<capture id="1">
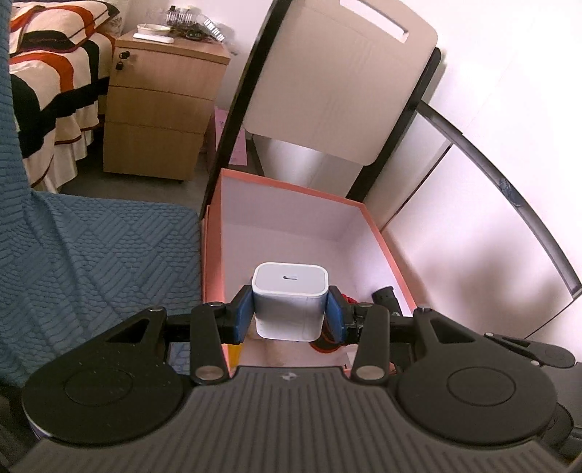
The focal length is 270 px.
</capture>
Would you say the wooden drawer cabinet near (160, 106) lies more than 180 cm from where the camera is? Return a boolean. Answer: false
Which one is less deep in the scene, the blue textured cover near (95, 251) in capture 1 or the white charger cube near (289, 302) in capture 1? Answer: white charger cube
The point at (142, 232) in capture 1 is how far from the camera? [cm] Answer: 41.9
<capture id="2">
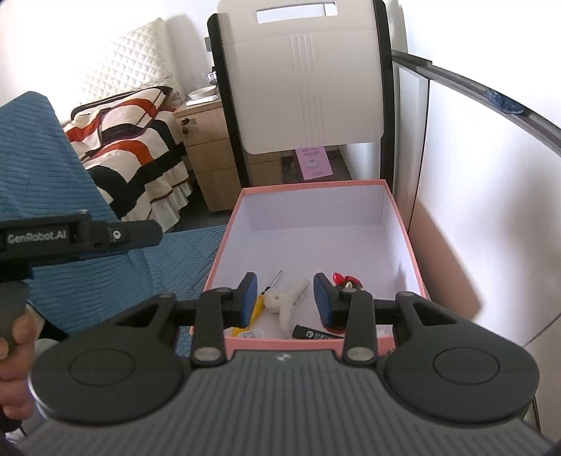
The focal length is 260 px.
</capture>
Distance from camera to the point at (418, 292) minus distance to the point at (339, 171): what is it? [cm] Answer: -107.9
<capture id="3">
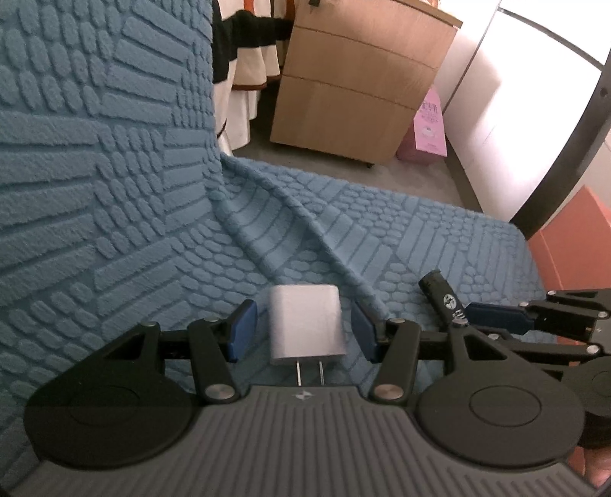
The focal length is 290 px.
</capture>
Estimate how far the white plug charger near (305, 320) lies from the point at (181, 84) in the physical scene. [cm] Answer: 15.9
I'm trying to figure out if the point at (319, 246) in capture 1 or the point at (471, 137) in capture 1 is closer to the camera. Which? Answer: point at (471, 137) in capture 1
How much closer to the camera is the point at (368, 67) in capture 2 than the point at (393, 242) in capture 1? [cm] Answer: 12.9
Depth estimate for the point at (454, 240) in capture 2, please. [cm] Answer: 35.7
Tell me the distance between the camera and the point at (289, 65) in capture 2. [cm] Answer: 43.4
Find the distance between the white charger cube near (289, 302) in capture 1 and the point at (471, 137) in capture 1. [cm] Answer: 46.7
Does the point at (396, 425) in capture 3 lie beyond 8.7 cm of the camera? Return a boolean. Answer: false
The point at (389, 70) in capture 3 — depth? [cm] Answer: 64.5
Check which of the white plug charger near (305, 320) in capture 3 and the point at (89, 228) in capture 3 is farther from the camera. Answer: white plug charger near (305, 320) in capture 3
